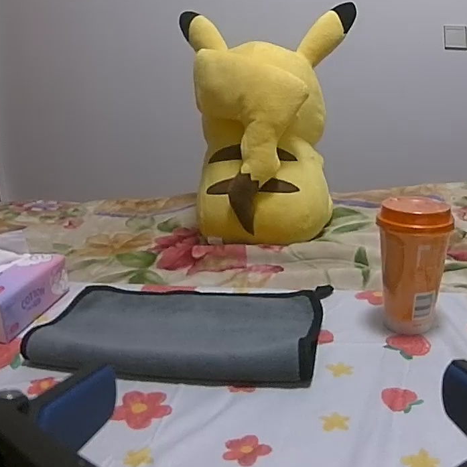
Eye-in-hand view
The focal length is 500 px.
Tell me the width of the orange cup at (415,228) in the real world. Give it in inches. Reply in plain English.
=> Edge to edge, the orange cup at (415,228) spans 2.6 inches.
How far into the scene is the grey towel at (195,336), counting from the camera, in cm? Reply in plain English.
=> Relative to the camera, the grey towel at (195,336) sits at a depth of 50.7 centimeters.
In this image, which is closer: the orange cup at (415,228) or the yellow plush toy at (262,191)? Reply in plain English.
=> Between the orange cup at (415,228) and the yellow plush toy at (262,191), the one more in the foreground is the orange cup.
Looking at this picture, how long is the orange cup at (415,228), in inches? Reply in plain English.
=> Physically, the orange cup at (415,228) is about 5.8 inches in length.
